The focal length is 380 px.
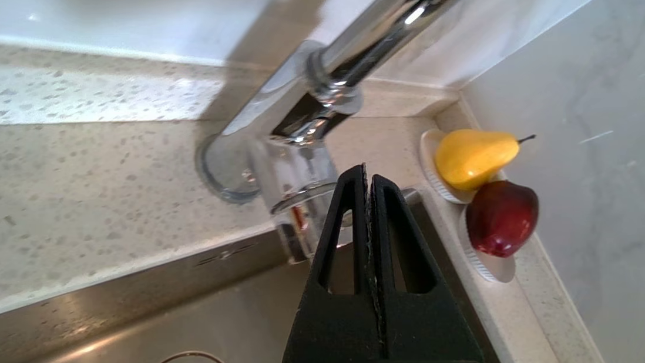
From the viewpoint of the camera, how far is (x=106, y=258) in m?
0.20

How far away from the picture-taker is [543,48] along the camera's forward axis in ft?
1.50

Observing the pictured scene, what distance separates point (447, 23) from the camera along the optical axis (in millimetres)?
330

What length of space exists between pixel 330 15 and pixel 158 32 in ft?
0.36

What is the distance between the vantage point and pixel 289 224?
20.9 cm

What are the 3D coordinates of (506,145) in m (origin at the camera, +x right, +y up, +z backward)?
(0.212, 0.042, -0.437)

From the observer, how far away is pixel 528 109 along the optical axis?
47.5cm

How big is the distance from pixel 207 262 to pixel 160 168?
3.10 inches

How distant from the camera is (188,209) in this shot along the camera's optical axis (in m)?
0.24

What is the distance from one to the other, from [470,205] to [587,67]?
201 mm

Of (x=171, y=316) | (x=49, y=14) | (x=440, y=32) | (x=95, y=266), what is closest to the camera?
(x=49, y=14)

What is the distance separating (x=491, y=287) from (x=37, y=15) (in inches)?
18.01

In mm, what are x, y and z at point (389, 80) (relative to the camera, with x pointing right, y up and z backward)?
(68, 102, -391)

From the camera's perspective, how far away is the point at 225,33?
0.722 ft

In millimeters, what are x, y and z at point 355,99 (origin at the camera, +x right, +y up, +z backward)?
(17, 43, -200)

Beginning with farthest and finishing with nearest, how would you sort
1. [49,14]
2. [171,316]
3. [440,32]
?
[171,316]
[440,32]
[49,14]

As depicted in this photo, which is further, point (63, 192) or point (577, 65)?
point (577, 65)

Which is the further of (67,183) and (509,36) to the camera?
(509,36)

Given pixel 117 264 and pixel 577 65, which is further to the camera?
pixel 577 65

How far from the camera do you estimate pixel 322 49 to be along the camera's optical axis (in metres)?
0.19

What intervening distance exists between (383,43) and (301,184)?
0.265 ft

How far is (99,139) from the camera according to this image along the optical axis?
22.4cm

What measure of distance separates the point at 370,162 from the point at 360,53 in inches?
8.84
